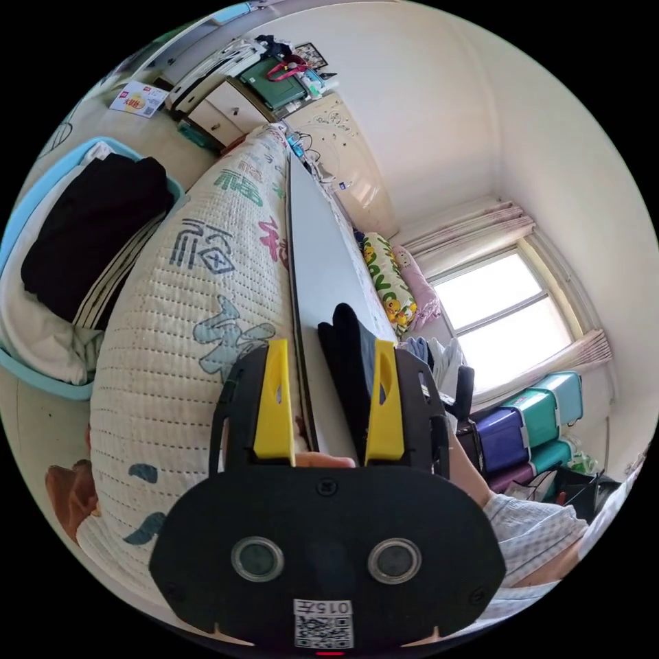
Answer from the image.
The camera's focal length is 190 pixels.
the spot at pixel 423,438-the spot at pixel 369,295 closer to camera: spot at pixel 423,438
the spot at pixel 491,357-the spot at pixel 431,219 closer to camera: spot at pixel 491,357
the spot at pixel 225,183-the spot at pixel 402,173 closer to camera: spot at pixel 225,183
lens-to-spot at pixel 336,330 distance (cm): 24
